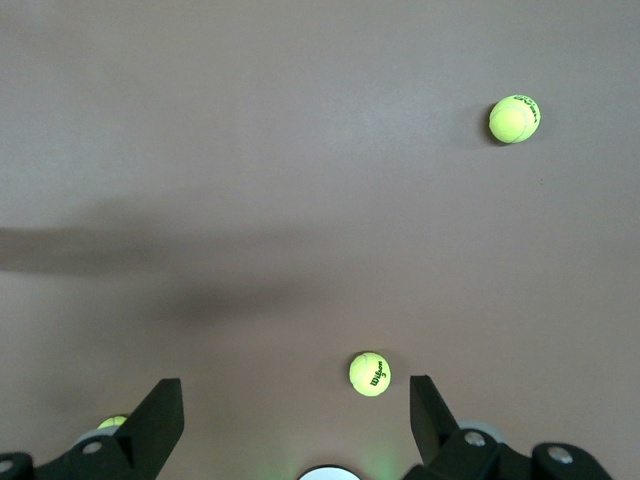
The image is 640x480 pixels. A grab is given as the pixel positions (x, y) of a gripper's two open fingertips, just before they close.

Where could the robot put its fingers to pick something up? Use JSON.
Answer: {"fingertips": [[344, 375], [394, 367]]}

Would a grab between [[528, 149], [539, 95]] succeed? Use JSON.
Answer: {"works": false, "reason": "slips"}

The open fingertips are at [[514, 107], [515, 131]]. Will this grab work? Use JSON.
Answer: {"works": false, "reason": "too_narrow"}

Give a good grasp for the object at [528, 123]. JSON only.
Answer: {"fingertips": [[506, 90], [515, 149]]}

